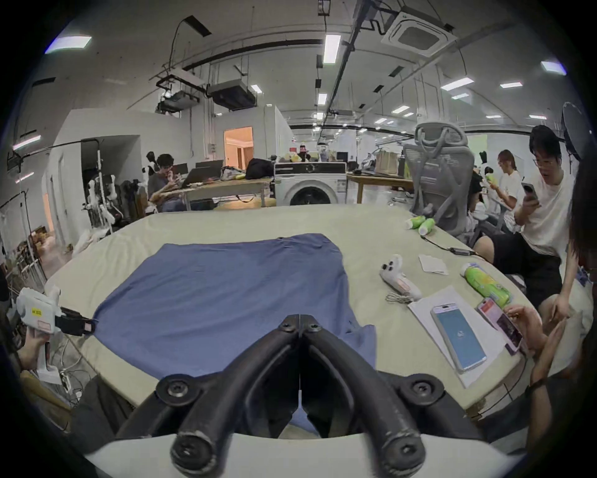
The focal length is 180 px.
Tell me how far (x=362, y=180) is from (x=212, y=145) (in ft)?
20.281

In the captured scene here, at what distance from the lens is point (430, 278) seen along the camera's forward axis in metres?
0.365

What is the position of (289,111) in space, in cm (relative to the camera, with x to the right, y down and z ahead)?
(-42.3, -580.0, 665.8)

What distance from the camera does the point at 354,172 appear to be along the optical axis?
141.0 cm

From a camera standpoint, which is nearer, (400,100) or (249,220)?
(249,220)

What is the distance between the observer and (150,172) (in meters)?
2.632

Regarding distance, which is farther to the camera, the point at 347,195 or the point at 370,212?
the point at 347,195

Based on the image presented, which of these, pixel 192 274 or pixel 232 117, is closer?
pixel 192 274

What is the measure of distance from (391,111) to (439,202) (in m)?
8.065

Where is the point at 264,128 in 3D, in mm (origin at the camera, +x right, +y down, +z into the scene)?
(-1187, -3863, 5355)

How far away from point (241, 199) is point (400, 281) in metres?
1.814

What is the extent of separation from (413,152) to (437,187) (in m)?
0.266

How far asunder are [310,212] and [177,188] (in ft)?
3.707

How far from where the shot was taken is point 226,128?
5.251m

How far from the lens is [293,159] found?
1462 mm

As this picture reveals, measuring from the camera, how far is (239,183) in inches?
48.09

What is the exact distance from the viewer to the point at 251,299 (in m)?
0.337

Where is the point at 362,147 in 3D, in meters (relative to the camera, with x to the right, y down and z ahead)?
(2.880, -4.088, 6.912)

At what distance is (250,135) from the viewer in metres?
5.525

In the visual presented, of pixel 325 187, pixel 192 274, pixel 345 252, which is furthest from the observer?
pixel 325 187

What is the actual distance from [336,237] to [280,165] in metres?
0.985

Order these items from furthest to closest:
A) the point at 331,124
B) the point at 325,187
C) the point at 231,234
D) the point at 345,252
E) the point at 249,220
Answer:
the point at 331,124 > the point at 325,187 > the point at 249,220 > the point at 231,234 > the point at 345,252

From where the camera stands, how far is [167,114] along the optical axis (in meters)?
3.909
